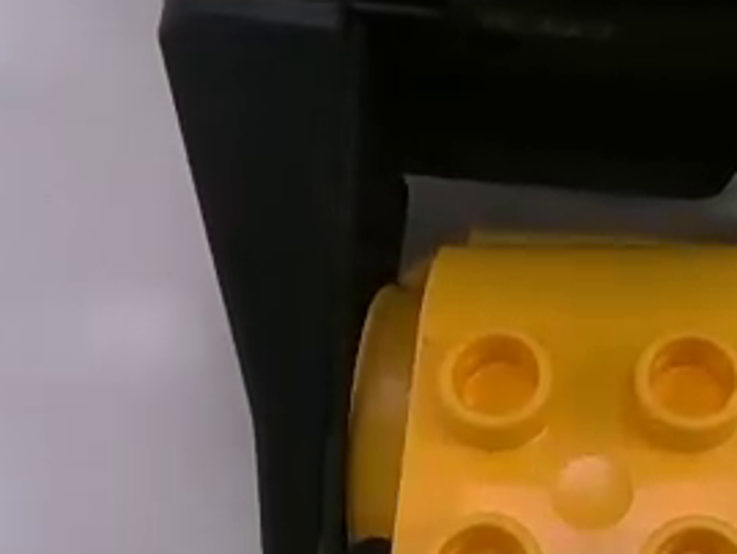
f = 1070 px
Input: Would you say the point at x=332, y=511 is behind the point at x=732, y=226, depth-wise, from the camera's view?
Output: no
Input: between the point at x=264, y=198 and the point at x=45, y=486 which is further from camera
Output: the point at x=45, y=486
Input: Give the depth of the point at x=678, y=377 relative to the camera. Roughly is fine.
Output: 93 millimeters
